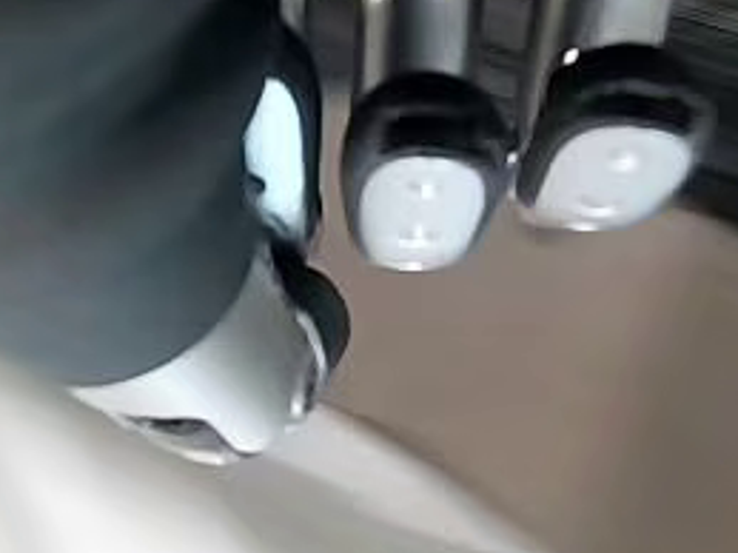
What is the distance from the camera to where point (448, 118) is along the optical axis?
10.7 centimetres

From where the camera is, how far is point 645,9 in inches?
4.04

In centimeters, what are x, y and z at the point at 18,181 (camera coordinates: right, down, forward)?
(-2.6, -0.7, 6.4)

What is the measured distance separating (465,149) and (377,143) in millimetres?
11

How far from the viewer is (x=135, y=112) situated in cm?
6.6

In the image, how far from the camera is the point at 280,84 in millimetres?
96

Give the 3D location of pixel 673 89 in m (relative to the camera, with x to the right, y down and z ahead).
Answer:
(0.035, -0.021, 0.102)

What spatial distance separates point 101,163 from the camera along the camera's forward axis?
0.221ft

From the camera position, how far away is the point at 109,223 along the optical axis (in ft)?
0.235

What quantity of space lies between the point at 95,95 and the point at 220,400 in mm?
44

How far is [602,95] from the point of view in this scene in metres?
0.103

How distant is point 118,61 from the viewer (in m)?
0.061

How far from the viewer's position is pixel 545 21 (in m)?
0.107

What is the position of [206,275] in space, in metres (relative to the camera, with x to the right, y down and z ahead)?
(-0.016, 0.000, 0.084)
